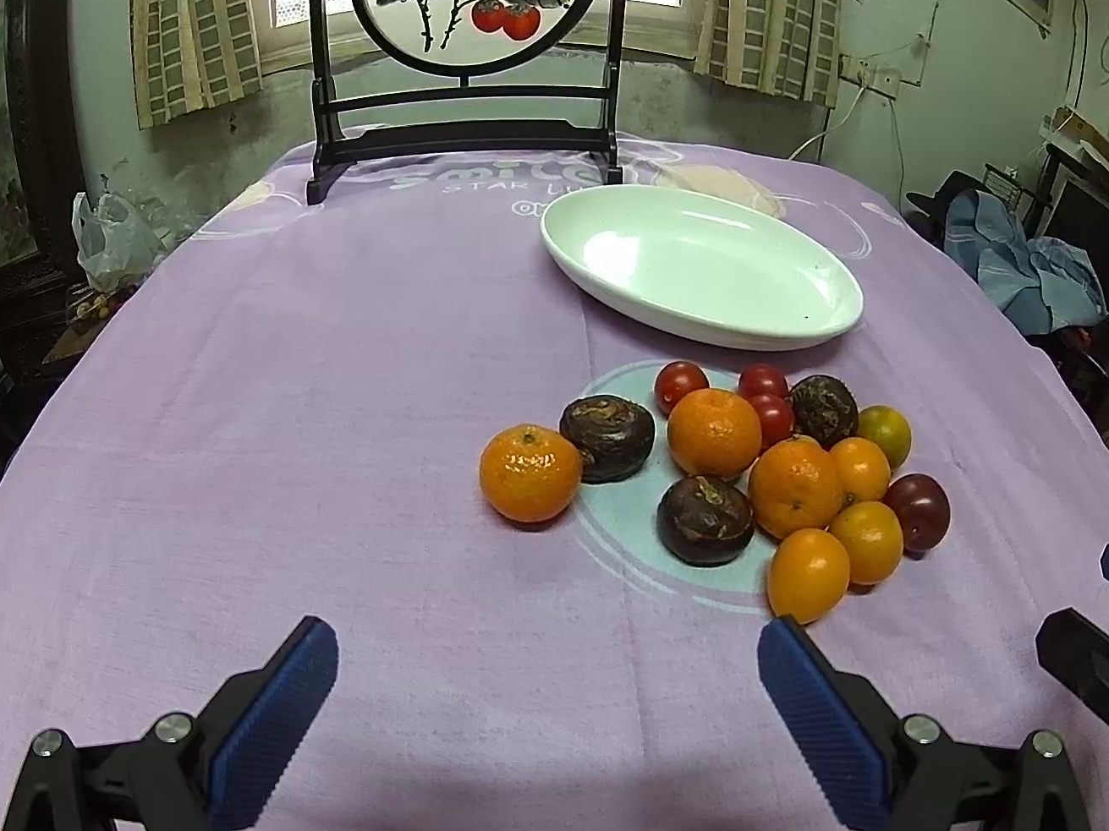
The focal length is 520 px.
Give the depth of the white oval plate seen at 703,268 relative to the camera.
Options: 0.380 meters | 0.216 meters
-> 0.380 meters
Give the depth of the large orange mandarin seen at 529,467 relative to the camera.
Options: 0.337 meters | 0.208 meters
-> 0.208 meters
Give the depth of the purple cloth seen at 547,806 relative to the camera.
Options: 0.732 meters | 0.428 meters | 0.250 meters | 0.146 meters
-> 0.146 meters
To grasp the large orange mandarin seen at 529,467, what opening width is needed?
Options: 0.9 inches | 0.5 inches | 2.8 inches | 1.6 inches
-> 1.6 inches
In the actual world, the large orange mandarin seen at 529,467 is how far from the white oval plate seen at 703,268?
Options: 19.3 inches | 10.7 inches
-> 10.7 inches
